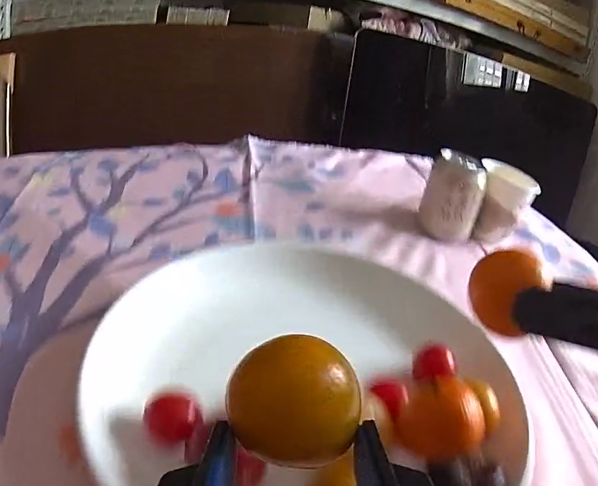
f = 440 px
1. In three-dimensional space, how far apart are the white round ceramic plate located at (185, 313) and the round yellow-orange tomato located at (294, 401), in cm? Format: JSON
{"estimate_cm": 19}
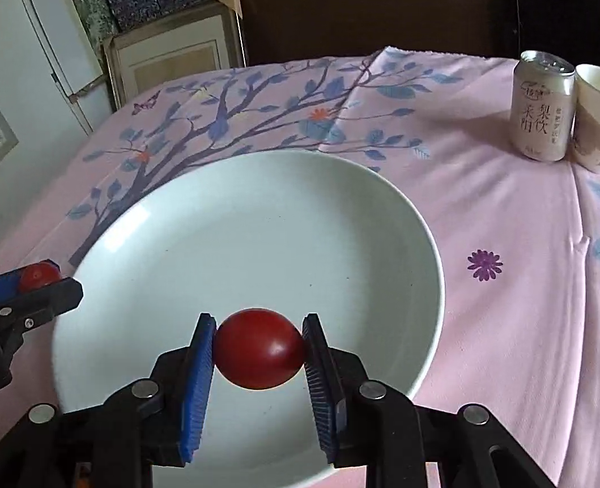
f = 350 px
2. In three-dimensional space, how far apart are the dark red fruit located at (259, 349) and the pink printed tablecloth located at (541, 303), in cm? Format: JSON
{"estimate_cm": 18}
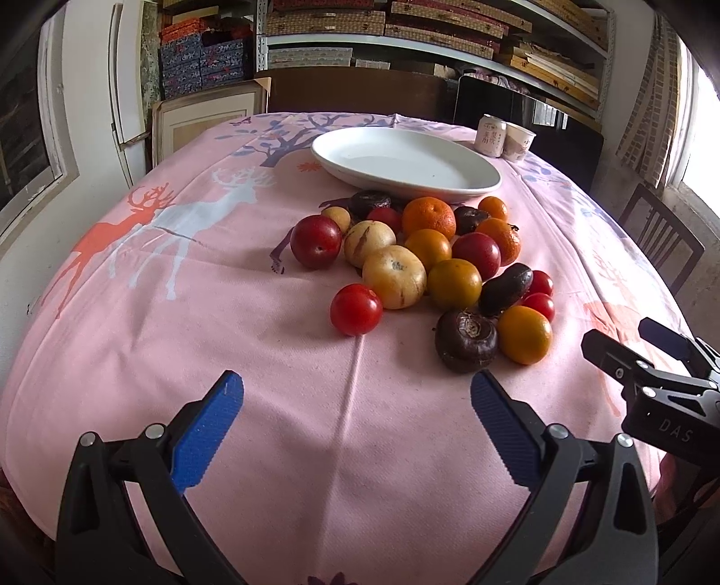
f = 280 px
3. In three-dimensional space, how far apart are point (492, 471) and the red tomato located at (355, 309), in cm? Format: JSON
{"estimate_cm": 12}
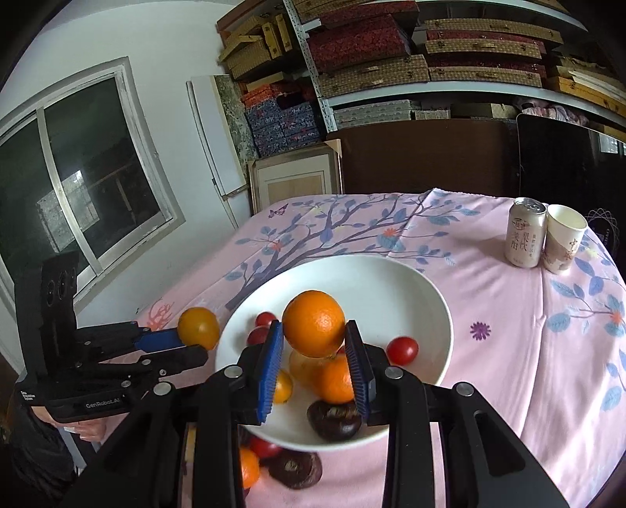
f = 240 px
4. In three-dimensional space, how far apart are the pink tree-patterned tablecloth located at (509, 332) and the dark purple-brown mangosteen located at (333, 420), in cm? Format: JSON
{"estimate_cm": 21}
